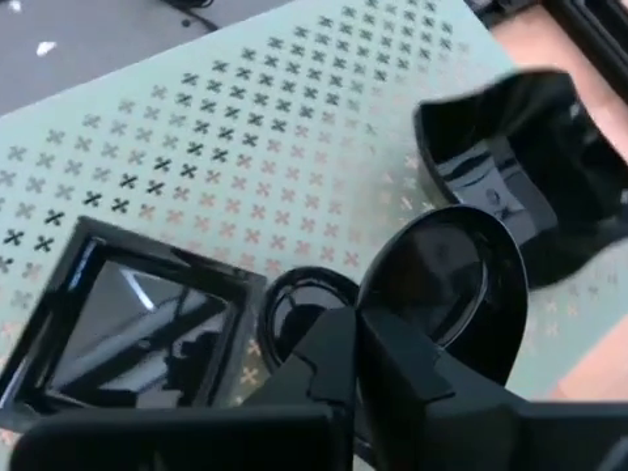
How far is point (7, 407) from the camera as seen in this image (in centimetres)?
11.8

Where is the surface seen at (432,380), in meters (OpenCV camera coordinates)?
(0.018, 0.022, 0.064)

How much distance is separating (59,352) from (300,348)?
9.0 centimetres

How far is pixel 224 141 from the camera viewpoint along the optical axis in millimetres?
194

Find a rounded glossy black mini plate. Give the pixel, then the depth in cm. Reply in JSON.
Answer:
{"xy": [450, 291], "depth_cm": 12.5}

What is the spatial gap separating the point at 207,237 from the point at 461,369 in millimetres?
133

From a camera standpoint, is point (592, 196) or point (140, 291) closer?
point (140, 291)

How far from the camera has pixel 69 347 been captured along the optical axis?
12.7 cm

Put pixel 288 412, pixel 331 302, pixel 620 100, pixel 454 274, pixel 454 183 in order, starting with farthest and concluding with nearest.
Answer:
pixel 620 100
pixel 454 183
pixel 331 302
pixel 454 274
pixel 288 412

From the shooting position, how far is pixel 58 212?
0.556 ft

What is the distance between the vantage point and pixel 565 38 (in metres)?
0.487

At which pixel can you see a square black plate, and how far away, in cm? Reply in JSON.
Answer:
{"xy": [123, 331], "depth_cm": 13.2}

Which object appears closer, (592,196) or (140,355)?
(140,355)

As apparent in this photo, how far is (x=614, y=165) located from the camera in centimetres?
19.0

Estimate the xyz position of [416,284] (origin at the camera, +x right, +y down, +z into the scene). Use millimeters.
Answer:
(29, 14, 120)

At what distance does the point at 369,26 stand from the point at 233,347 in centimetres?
18.6

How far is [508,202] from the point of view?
21.0 centimetres

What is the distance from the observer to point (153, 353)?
0.432 ft
